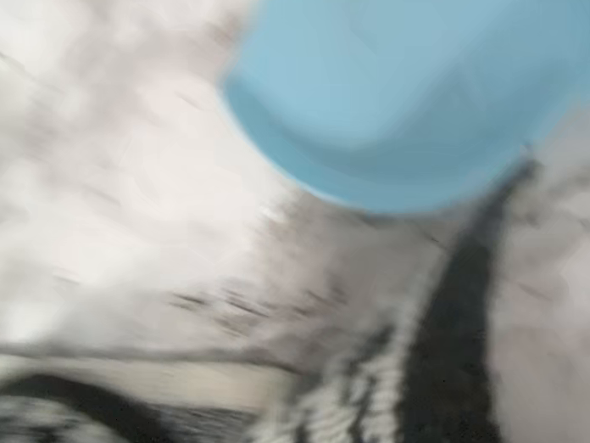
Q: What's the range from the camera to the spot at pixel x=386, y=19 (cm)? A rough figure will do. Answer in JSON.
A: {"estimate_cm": 20}
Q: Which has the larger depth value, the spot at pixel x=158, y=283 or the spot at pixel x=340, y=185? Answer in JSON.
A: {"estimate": "spot at pixel x=158, y=283"}
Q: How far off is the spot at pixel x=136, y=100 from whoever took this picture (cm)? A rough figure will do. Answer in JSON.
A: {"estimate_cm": 26}
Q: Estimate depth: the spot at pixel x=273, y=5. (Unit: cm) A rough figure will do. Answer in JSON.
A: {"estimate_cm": 22}
